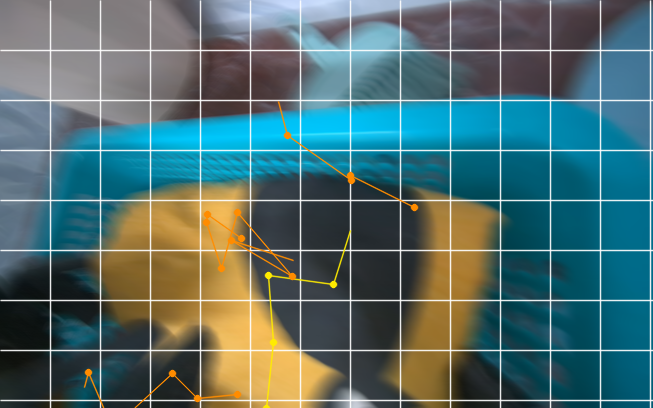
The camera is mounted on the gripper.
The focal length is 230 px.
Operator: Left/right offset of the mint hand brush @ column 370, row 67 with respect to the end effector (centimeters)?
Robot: 4.5 to the right
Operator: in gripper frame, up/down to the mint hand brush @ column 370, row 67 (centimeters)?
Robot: 10.0 up
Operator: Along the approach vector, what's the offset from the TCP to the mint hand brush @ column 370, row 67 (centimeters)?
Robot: 18.2
